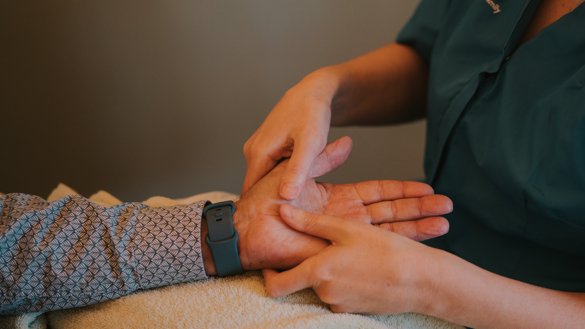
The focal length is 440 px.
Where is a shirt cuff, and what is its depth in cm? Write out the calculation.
Position in the image: (168, 245)
Edges: (156, 286), (181, 205)
Apparent size = √((181 − 156)² + (286 − 205)²) = 85 px
Actual size ≈ 7.5 cm
Distance from the camera = focal length × actual size / apparent size = 440 × 7.5 / 85 = 38.8 cm
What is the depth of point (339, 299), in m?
0.357
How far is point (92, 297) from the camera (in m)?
0.373
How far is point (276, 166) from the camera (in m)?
0.431
